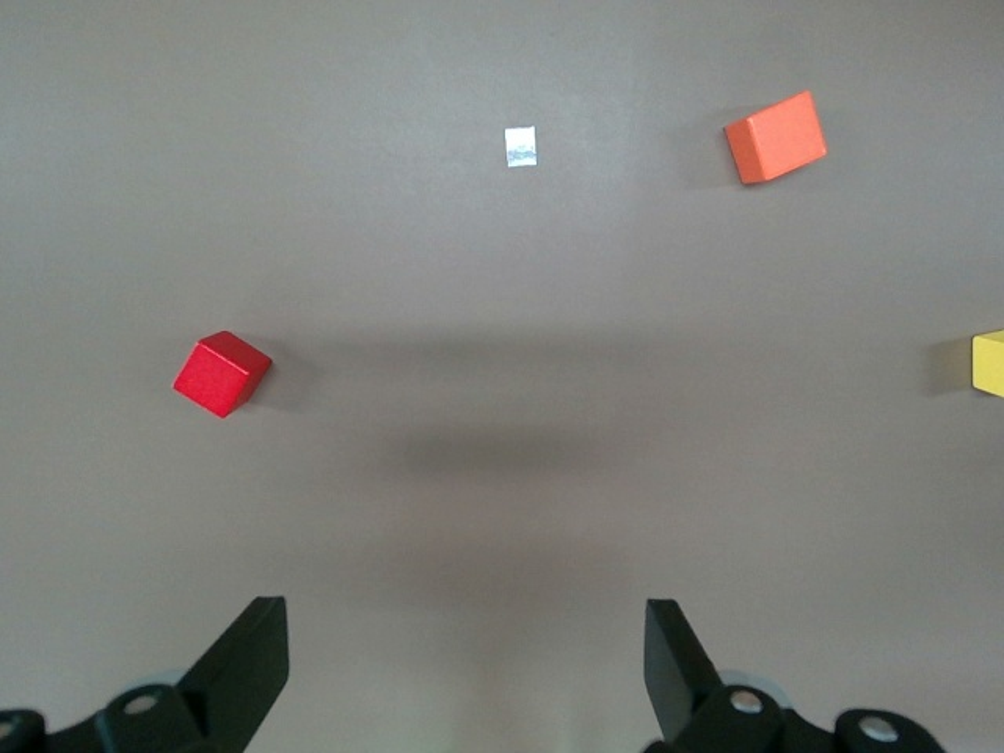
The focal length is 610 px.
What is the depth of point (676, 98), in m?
0.483
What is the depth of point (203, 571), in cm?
58.8
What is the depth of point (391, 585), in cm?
59.4
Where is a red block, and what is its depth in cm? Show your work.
Location: (225, 369)
Edge pixels: (201, 406), (242, 341)
Span in pixels = √((242 − 201)² + (406 − 341)²) = 77 px
Physical span ≈ 6.4 cm
Distance from the camera = focal length × physical span ÷ span in pixels = 610 × 6.4 ÷ 77 = 50.7 cm
